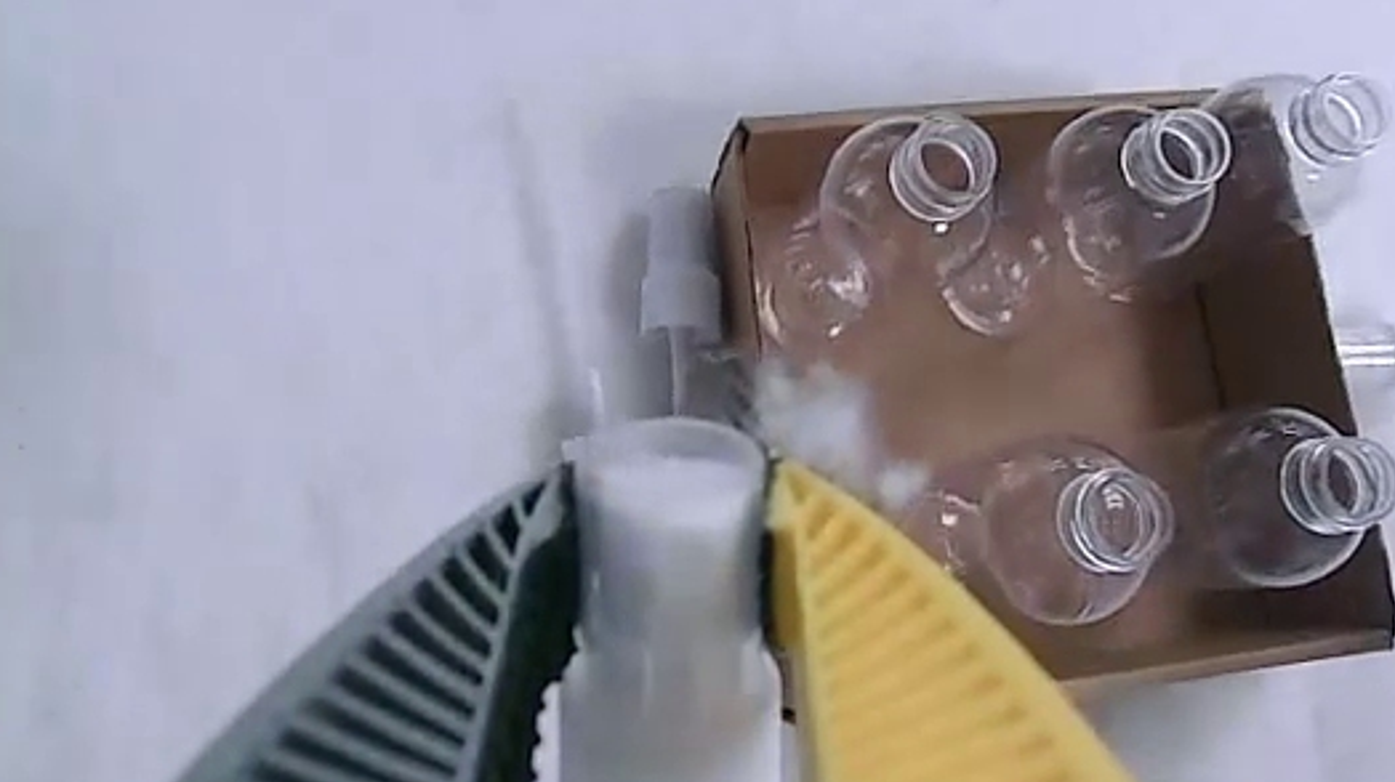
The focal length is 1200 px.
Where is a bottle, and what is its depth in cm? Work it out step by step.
Location: (1292, 490)
Edges: (1299, 410), (1299, 583)
Apparent size = 583 − 410 = 173 px
True size ≈ 4.6 cm
Depth = focal length × true size ÷ apparent size = 1200 × 4.6 ÷ 173 = 31.9 cm
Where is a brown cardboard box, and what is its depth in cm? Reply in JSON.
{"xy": [1111, 371], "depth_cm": 36.8}
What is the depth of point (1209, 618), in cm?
34.9
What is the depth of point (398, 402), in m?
0.33
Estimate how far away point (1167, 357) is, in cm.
37.2
